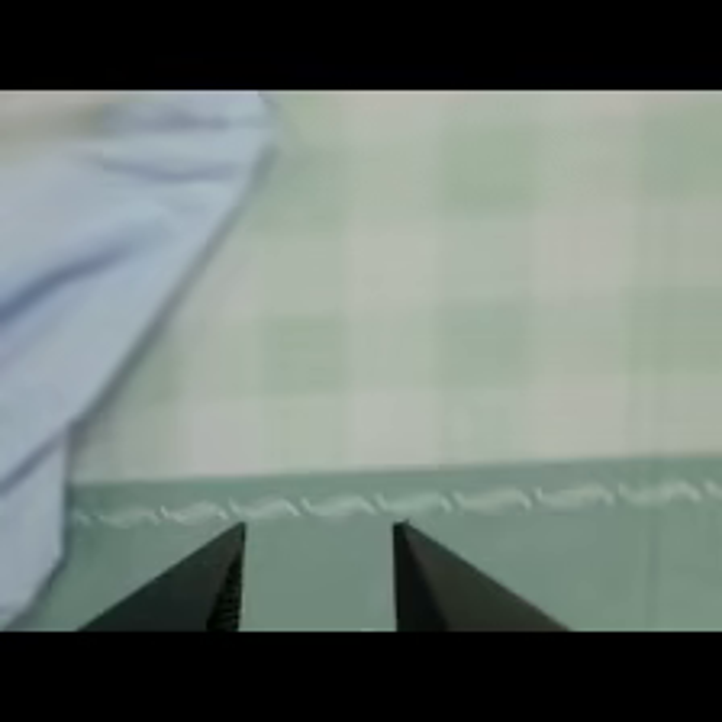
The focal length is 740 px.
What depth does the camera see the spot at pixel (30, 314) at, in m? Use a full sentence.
Along the camera's viewing axis, the spot at pixel (30, 314) is 0.368 metres out.
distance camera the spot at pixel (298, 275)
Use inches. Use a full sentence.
The camera sees the spot at pixel (298, 275) at a depth of 13.5 inches.
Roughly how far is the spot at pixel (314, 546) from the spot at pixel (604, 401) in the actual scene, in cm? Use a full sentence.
As the crow flies, the spot at pixel (314, 546) to the spot at pixel (604, 401) is 15.0 centimetres.
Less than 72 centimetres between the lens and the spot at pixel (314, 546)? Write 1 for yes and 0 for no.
1
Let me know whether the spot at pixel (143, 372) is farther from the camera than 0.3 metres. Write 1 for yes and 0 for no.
1
